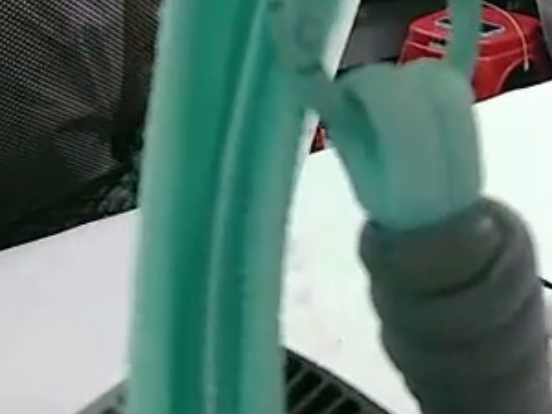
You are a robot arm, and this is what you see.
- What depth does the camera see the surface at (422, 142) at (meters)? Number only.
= 0.080
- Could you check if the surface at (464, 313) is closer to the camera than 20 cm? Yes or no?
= yes
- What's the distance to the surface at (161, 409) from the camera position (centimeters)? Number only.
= 8.8
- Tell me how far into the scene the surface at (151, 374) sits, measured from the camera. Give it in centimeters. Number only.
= 8.8
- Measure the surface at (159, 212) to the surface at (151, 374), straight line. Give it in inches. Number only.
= 0.7
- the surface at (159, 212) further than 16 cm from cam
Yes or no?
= no
